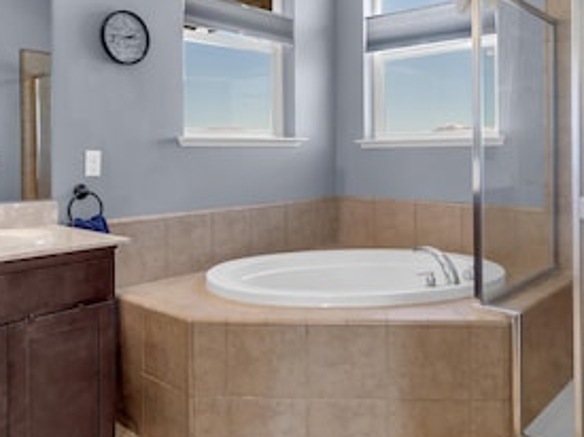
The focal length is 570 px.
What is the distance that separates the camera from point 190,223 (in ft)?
9.54

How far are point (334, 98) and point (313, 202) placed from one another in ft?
2.36

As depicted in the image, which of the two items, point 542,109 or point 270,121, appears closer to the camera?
point 542,109

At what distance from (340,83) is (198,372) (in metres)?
2.22

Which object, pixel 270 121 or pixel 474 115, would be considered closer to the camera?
pixel 474 115

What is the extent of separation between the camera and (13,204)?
2207 mm

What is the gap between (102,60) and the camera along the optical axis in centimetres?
248

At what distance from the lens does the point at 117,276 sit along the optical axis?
8.56 ft

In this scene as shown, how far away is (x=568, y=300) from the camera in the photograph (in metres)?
2.26

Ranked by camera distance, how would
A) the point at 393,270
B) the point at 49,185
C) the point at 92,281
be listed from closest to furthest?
the point at 92,281
the point at 49,185
the point at 393,270

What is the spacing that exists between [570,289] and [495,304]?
0.90ft

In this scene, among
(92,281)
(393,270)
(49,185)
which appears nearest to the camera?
(92,281)

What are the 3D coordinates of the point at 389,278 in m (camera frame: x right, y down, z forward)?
(0.51, 0.31, 3.16)

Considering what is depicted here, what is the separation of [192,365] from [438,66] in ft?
7.40

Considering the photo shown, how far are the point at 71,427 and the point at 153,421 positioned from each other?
460mm

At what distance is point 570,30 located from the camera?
222 cm

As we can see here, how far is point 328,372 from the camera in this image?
2.17 m

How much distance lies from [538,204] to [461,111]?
37.5 inches

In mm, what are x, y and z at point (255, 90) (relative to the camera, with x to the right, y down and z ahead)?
(-227, -794, 3409)

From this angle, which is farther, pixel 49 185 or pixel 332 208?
pixel 332 208

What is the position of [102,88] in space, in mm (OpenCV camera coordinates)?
(-863, -600, 2500)

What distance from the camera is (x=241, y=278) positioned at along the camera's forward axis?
279cm

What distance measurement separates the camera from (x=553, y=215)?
2408 mm
